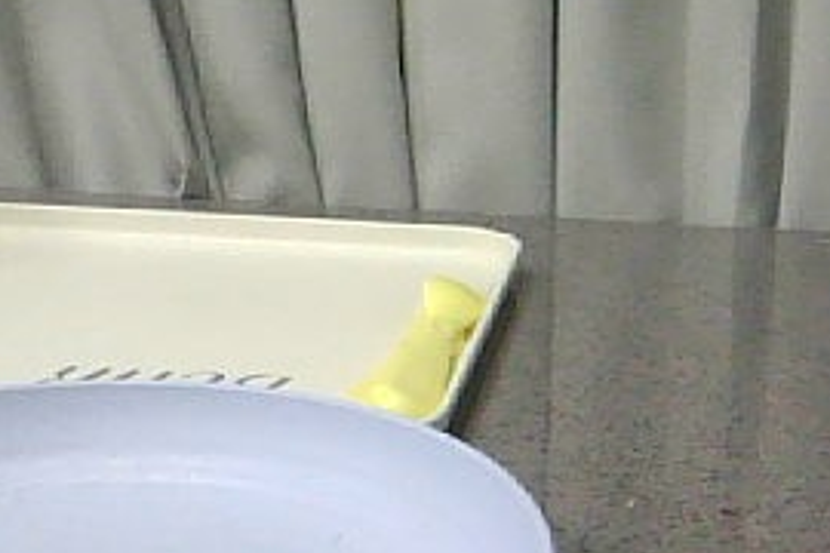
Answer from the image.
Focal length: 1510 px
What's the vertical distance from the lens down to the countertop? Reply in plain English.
It's 17.4 centimetres up.

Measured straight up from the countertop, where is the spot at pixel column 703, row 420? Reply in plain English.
Its height is 0.0 centimetres.

